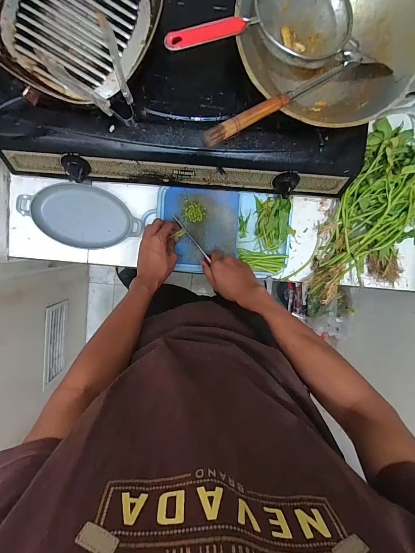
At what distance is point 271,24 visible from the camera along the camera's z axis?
47.0 cm

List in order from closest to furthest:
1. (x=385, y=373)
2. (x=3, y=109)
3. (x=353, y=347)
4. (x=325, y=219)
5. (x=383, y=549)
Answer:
(x=383, y=549)
(x=3, y=109)
(x=325, y=219)
(x=385, y=373)
(x=353, y=347)

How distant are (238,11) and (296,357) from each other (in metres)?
0.531

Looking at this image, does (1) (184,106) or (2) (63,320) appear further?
(2) (63,320)

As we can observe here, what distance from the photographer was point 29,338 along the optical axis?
3.166 feet

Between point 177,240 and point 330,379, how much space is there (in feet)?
1.340

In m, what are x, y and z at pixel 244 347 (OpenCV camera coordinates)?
(0.052, 0.099, 0.401)

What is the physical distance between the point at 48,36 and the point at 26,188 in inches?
11.73

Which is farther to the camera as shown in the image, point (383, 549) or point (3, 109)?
point (3, 109)

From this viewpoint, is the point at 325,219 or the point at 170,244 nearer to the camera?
the point at 170,244

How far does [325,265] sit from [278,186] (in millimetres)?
224

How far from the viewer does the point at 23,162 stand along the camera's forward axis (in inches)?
22.17

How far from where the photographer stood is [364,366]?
1033 mm

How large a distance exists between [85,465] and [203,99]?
57.1 cm

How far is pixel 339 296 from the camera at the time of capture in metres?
1.142

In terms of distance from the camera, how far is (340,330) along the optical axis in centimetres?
114.8

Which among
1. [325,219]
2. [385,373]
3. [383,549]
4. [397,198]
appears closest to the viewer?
[383,549]

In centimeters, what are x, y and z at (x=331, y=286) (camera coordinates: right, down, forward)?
(28.5, 2.4, 65.7)

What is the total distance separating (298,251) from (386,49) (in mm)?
399

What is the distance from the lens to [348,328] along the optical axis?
1.115 metres

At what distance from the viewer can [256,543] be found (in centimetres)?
17.4

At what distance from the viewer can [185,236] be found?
64.8 centimetres

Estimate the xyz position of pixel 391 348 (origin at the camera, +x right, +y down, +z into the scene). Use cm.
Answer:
(59.3, 23.4, 92.7)
